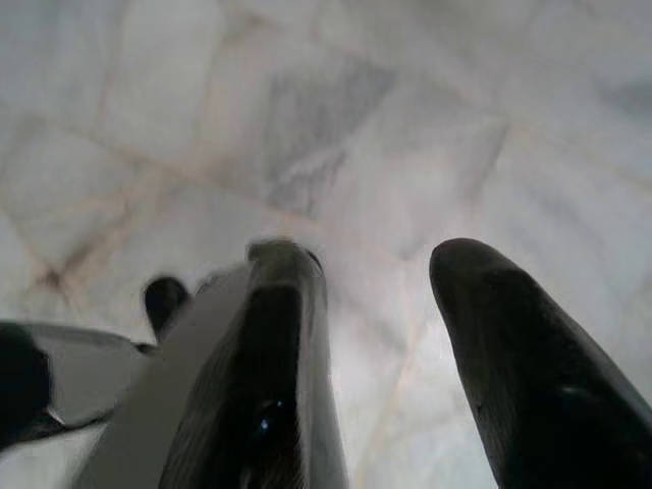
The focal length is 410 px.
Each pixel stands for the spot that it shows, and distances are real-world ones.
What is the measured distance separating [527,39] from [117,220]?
0.659 m

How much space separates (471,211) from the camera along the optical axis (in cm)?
60.5

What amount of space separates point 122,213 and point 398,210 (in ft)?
1.364

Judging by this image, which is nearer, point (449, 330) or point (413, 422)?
point (449, 330)

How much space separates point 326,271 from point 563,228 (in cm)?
35.6

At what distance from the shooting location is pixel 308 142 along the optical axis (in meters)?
0.610

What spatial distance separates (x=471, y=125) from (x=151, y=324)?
558mm

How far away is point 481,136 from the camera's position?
59.9 centimetres

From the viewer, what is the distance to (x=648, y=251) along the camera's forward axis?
60.4 centimetres

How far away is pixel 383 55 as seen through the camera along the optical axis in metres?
0.598

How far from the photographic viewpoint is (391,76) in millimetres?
599

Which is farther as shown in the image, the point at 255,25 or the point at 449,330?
the point at 255,25

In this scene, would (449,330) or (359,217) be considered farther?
(359,217)

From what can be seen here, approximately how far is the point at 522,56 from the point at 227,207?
0.481 metres

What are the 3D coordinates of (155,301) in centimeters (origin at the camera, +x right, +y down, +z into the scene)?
(-26.0, 9.5, 62.7)

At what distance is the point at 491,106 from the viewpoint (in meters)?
0.596

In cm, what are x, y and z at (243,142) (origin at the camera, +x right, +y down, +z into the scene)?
(-12.2, -14.4, 61.4)

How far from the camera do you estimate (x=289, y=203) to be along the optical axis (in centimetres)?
61.5

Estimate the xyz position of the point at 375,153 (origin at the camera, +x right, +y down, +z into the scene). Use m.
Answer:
(0.072, -0.126, 0.606)

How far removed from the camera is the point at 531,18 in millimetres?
587

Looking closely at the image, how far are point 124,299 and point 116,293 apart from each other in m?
0.015
